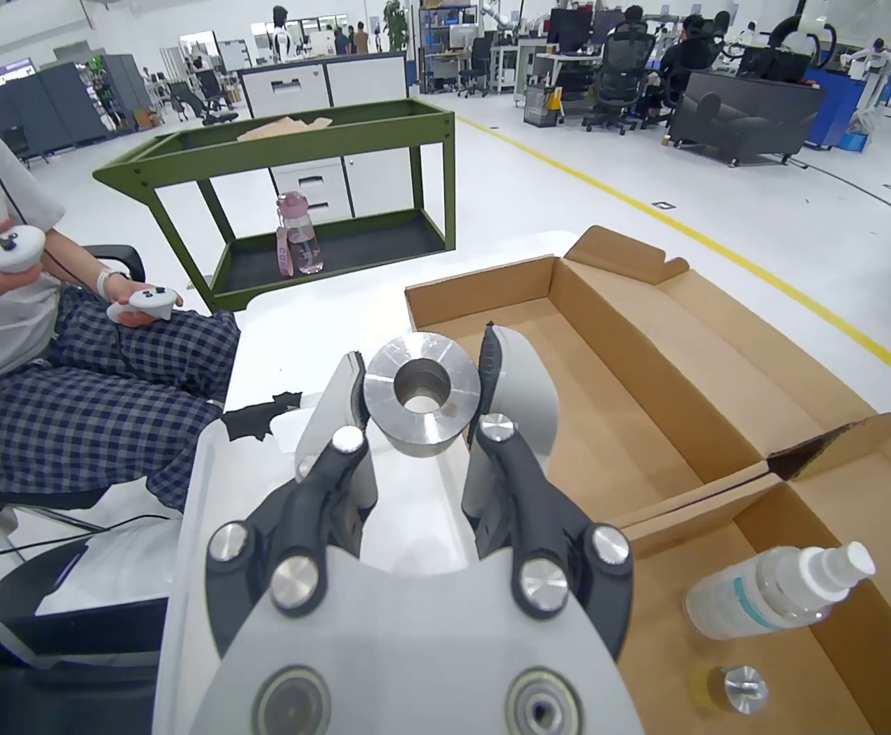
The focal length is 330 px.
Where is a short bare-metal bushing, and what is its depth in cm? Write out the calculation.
Pixel: (428, 363)
Edges: (380, 349), (461, 431)
Apparent size = √((461 − 380)² + (431 − 349)²) = 115 px
Actual size ≈ 3.9 cm
Distance from the camera = focal length × actual size / apparent size = 330 × 3.9 / 115 = 11.2 cm
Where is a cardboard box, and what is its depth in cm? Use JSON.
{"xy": [679, 391], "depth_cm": 29.3}
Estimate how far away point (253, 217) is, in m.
2.321
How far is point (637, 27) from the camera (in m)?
2.892
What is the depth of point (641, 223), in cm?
192.1
